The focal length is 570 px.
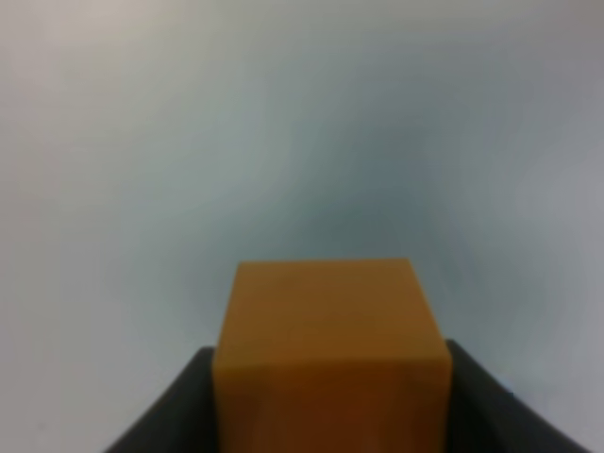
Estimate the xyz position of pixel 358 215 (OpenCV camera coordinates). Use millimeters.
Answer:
(23, -5, 247)

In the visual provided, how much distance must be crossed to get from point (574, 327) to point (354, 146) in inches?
5.73

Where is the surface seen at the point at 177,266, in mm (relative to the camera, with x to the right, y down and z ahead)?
(-53, 16, 241)

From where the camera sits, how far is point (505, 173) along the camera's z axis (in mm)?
252

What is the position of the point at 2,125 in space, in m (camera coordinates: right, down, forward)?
(-0.115, -0.039, 0.221)

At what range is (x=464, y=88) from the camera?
238 millimetres

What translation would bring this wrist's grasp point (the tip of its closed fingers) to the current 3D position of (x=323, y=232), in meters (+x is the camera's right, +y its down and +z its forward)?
(0.006, -0.028, 0.127)

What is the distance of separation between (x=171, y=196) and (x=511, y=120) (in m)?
0.145

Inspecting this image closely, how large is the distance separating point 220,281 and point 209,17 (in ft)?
0.350

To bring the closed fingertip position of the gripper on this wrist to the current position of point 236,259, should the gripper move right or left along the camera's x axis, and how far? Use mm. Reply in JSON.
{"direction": "left", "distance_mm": 32}

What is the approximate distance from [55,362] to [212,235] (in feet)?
0.295

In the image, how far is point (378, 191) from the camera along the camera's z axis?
0.805 feet

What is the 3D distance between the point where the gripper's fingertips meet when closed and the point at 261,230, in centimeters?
12.7

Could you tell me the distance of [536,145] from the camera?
251mm

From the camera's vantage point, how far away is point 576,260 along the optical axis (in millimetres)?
272

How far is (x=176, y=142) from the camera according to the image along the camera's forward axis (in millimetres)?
231

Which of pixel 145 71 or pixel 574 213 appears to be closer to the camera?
pixel 145 71

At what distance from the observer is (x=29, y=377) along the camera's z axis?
9.93 inches

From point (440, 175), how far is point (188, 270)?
0.377 ft

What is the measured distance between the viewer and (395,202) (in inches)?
9.77

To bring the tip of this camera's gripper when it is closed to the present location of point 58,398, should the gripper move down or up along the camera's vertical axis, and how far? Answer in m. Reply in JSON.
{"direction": "down", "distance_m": 0.045}

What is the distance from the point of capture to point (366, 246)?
25.2 cm

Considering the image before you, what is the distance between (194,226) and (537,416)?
0.533 feet
